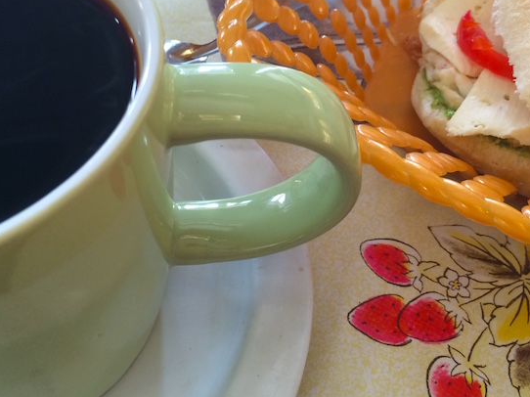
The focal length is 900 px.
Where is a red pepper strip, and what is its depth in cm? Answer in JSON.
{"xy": [481, 47], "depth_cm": 34.9}
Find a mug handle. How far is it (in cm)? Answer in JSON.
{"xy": [254, 119], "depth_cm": 20.6}
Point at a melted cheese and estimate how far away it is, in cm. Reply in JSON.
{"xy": [498, 113], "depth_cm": 32.9}
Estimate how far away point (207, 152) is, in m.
0.278
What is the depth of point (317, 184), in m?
0.232
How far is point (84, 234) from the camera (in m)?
0.194
